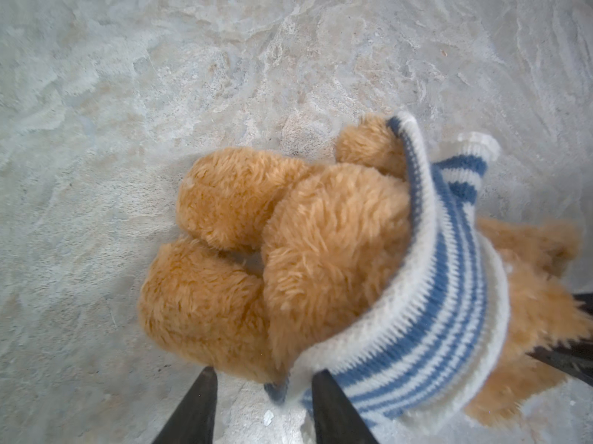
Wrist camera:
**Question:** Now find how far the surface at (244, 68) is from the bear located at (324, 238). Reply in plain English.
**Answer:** Roughly 24.8 cm.

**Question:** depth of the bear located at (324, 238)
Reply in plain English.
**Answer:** Its depth is about 10.1 cm.

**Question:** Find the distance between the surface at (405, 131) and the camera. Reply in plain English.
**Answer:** The camera is 12.0 cm from the surface at (405, 131).

